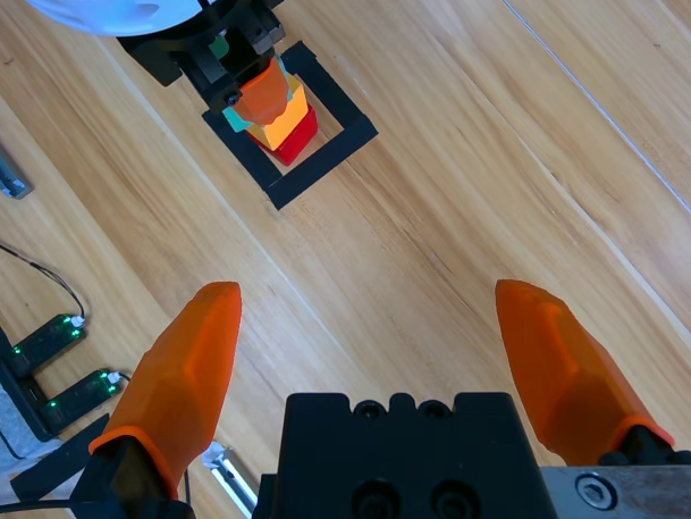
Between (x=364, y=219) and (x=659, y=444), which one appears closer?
(x=659, y=444)

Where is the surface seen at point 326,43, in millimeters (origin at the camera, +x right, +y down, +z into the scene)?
(-16, -178, 371)

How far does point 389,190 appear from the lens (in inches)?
14.05

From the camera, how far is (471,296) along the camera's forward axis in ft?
1.137

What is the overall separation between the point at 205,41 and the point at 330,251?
200 millimetres

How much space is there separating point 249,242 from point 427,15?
239 millimetres

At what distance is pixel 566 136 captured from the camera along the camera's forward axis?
1.176 feet

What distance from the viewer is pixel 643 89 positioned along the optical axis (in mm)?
361

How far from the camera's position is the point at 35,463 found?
0.336 m

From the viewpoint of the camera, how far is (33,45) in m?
0.374

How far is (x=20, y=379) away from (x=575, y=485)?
0.386m

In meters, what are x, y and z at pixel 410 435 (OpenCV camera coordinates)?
(0.011, 0.030, 0.074)

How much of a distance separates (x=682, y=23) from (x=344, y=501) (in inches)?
18.61

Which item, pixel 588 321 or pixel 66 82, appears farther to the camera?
pixel 66 82

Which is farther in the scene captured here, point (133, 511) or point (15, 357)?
point (15, 357)

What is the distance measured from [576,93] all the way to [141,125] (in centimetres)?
35.7

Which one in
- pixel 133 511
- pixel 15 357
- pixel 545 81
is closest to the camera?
pixel 133 511

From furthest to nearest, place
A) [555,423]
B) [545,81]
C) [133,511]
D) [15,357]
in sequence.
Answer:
[545,81], [15,357], [555,423], [133,511]

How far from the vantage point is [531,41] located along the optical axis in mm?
368

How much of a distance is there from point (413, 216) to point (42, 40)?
34.1cm

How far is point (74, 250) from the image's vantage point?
35.5 cm

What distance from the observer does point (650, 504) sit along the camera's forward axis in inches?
2.79

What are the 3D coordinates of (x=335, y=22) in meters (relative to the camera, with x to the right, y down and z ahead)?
(-0.008, -0.197, 0.373)
